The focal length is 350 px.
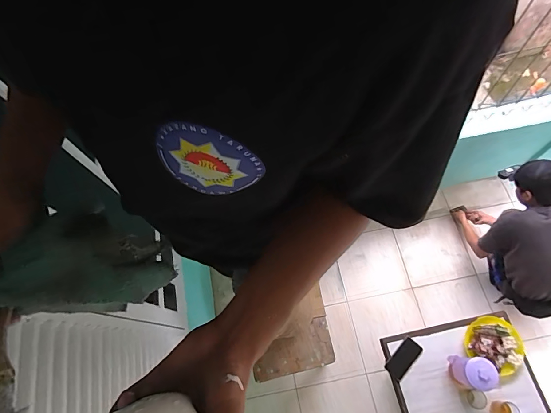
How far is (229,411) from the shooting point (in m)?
0.272

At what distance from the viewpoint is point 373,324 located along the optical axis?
203.3 cm

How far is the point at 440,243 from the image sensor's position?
2161mm

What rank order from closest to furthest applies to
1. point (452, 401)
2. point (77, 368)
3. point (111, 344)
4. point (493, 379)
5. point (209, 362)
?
point (209, 362), point (77, 368), point (111, 344), point (493, 379), point (452, 401)

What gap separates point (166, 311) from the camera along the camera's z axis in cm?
137.5

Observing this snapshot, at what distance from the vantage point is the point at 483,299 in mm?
2020

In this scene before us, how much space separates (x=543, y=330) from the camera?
1.951 metres

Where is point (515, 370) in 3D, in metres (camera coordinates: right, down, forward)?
(0.914, 0.625, 1.325)

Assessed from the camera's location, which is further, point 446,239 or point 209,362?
point 446,239

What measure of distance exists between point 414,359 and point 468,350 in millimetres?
221

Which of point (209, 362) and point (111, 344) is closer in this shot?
point (209, 362)

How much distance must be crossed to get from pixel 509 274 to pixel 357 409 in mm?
1081

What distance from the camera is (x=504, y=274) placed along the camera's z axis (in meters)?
1.888

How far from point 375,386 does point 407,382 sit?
2.081ft

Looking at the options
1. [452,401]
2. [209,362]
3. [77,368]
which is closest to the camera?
[209,362]

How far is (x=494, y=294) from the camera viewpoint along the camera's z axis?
198.2 cm

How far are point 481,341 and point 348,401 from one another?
83.9cm

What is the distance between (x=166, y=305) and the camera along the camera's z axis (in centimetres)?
137.4

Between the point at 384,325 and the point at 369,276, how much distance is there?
296 mm

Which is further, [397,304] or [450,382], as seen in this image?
[397,304]

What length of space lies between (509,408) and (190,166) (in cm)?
156.8

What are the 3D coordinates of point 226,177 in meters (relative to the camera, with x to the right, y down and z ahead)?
(-0.032, -0.019, 0.227)

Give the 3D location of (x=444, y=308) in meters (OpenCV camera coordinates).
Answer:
(0.992, 0.599, 2.042)
